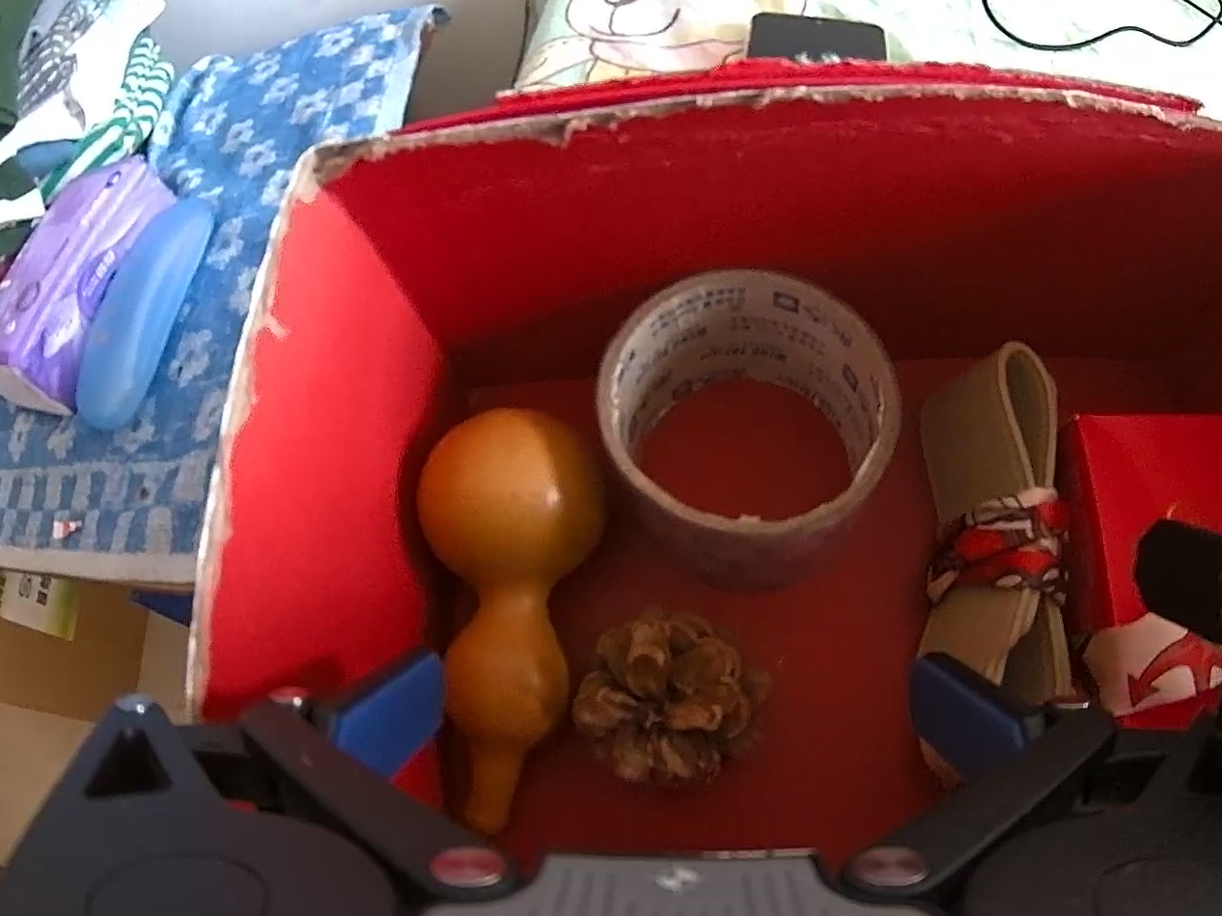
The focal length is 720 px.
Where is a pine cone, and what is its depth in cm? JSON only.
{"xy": [669, 695], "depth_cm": 18.1}
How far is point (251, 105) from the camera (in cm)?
38.6
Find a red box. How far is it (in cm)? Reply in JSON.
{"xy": [353, 381], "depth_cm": 16.9}
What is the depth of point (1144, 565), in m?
0.116
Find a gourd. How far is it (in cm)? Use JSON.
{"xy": [508, 574], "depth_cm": 19.5}
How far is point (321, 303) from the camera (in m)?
0.153
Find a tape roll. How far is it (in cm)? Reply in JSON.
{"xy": [749, 439], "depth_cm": 24.6}
